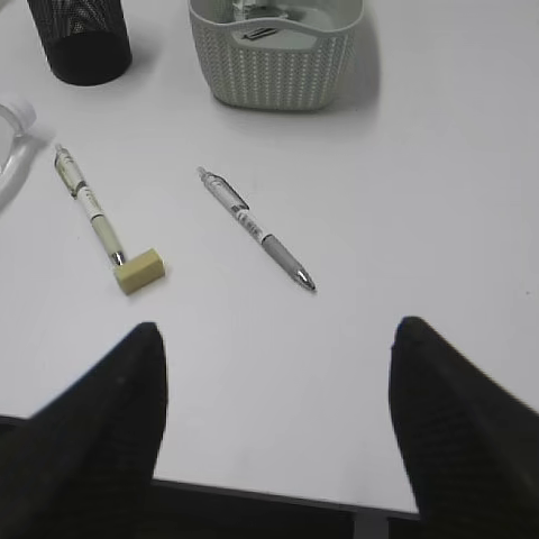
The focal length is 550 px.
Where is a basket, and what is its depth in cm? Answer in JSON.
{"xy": [274, 51], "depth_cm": 43.7}
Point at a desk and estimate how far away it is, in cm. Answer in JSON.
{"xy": [262, 499], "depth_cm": 31.7}
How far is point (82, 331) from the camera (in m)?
0.37
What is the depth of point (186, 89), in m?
0.52
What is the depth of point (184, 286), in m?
0.39
